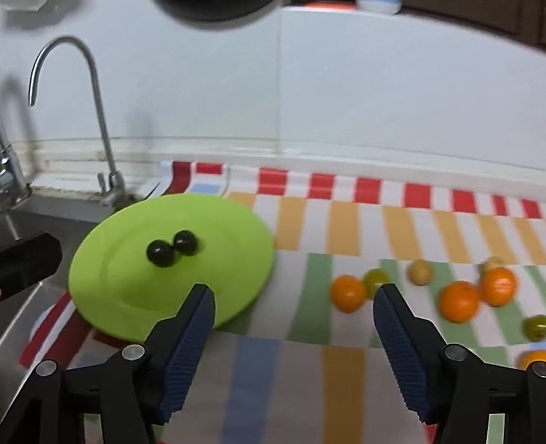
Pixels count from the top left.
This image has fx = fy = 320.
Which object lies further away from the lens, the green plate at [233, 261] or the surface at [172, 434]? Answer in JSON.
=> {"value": "green plate at [233, 261]"}
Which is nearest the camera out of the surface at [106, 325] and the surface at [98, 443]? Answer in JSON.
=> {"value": "surface at [98, 443]"}
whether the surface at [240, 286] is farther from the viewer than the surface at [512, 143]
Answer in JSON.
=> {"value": false}
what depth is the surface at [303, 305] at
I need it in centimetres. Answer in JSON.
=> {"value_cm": 28.4}
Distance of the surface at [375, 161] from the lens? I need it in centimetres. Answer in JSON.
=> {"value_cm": 42.7}
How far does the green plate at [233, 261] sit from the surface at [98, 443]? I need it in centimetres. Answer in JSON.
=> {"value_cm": 21.7}
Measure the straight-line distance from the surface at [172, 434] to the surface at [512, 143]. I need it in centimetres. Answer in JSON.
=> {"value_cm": 54.3}
